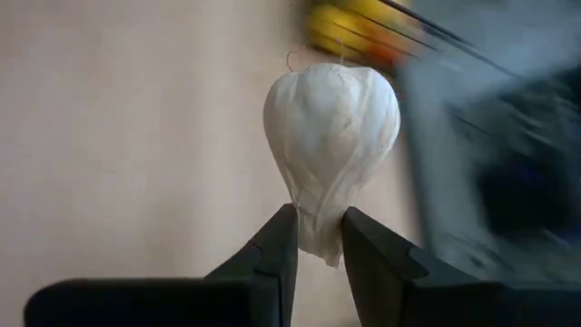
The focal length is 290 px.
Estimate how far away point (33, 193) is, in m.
0.207
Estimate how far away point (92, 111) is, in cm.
23.8
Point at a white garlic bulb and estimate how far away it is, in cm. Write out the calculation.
Pixel: (331, 123)
Edge pixels: (264, 127), (370, 176)
Size in pixels = sqrt((370 - 264)^2 + (176 - 127)^2) = 117 px
Actual size: about 4.0 cm
Distance = focal length * actual size / size in pixels = 290 * 4.0 / 117 = 9.9 cm
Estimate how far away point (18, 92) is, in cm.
21.6
